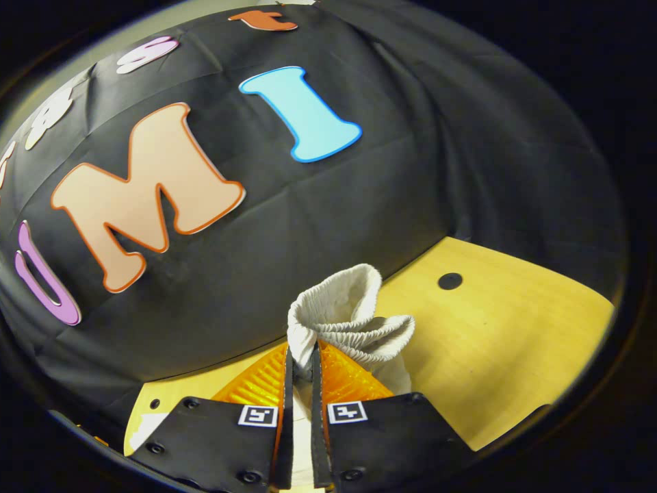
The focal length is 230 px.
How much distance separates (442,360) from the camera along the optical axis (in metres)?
0.27

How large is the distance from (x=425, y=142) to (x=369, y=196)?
0.26 m

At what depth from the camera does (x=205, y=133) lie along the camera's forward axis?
1.098ft

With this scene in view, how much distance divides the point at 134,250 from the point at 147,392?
51.5cm

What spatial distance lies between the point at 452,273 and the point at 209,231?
0.54 metres

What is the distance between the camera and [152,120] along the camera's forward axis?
0.858 ft

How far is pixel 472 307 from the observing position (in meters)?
0.34

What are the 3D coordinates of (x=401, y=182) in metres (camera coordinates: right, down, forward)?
(0.179, -0.173, 0.490)

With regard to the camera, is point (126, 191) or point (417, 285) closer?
point (126, 191)

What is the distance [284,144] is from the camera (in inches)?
15.73

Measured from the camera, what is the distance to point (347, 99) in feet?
1.37

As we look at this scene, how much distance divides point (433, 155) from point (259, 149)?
451mm

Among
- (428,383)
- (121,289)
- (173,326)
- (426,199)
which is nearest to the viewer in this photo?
(428,383)

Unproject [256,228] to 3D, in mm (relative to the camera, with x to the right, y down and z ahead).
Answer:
(-143, -42, 424)

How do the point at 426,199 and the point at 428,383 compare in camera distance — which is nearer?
the point at 428,383

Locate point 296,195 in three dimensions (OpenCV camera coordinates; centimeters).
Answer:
(-6.3, -11.8, 43.3)

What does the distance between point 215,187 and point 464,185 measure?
66.9 cm

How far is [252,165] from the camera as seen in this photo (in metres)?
0.39

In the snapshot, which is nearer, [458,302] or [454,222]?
[458,302]

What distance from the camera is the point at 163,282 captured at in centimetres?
36.2

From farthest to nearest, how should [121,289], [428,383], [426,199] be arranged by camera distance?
[426,199]
[121,289]
[428,383]

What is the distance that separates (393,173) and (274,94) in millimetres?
338

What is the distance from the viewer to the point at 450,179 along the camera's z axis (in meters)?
0.55
